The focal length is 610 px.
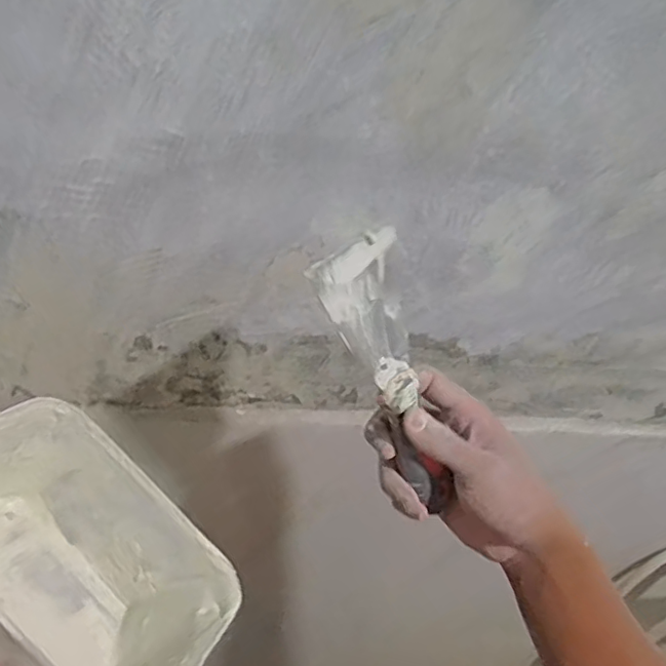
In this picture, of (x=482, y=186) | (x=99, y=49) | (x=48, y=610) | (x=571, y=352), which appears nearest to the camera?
(x=48, y=610)

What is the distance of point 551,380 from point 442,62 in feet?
1.062

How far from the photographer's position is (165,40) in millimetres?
401

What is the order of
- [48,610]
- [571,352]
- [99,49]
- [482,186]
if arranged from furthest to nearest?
[571,352], [482,186], [99,49], [48,610]

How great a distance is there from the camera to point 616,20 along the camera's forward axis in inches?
15.65

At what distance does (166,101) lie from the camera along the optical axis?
424 millimetres

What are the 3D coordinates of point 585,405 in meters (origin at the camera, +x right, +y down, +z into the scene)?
(0.260, 0.075, 0.619)

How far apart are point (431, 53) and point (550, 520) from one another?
1.029 feet

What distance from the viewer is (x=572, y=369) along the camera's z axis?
589 mm

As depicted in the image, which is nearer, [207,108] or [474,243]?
[207,108]

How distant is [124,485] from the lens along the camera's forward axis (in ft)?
1.246

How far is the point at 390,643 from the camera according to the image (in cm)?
137.3

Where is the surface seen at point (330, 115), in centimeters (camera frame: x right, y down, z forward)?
(-0.1, -14.9, 43.3)

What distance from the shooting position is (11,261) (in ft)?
1.636

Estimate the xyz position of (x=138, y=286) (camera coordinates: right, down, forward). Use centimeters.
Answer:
(-16.2, -3.8, 51.7)

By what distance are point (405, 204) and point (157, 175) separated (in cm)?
18.5

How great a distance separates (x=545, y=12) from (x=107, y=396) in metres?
0.477

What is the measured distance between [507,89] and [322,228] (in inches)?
6.49

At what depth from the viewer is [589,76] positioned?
16.50 inches

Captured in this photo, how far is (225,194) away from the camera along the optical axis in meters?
0.466

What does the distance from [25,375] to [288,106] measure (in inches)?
13.68

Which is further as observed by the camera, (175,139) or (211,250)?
(211,250)

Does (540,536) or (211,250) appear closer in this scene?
(540,536)
